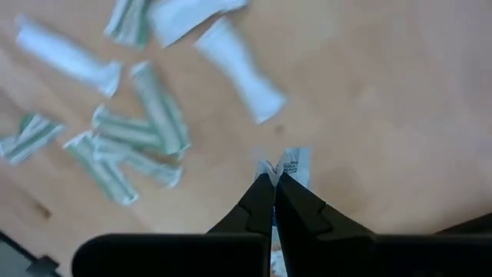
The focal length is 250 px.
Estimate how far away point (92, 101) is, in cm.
23.5
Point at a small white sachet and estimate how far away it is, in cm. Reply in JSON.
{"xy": [44, 43], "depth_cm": 21.2}
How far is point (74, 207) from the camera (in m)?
0.299
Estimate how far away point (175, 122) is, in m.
0.232
